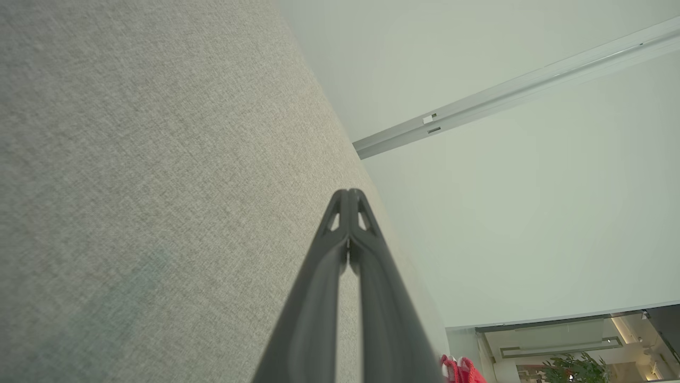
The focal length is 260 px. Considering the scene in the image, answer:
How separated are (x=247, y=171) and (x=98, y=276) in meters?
0.101

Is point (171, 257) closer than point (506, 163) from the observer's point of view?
Yes

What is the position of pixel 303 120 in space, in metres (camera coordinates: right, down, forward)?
(-0.041, -0.070, 0.284)

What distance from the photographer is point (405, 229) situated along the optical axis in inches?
35.35

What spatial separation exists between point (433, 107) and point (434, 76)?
0.256 ft

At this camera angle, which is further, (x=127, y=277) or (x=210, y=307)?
(x=210, y=307)

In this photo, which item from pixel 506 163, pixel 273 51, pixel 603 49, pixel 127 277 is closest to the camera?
pixel 127 277

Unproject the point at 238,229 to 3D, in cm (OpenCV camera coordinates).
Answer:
(-6.6, 2.9, 16.4)

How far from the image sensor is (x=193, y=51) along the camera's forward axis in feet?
0.566

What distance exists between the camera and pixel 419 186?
0.799 meters

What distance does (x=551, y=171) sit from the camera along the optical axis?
679 millimetres

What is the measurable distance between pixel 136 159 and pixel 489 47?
0.656 m

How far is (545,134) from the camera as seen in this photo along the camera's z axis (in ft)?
2.079

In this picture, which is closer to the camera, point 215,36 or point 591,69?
point 215,36

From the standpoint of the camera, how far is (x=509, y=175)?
71.1cm

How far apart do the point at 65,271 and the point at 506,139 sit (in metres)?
0.790

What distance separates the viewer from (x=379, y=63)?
2.018 feet

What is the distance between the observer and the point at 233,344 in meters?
0.142

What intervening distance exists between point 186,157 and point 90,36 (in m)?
0.071

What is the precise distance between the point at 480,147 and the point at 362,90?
1.142 ft

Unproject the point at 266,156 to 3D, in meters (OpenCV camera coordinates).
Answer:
(-0.060, -0.023, 0.208)

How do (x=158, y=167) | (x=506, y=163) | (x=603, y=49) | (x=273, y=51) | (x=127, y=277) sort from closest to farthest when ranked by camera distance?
(x=127, y=277), (x=158, y=167), (x=273, y=51), (x=603, y=49), (x=506, y=163)

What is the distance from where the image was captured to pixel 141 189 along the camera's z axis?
0.121m
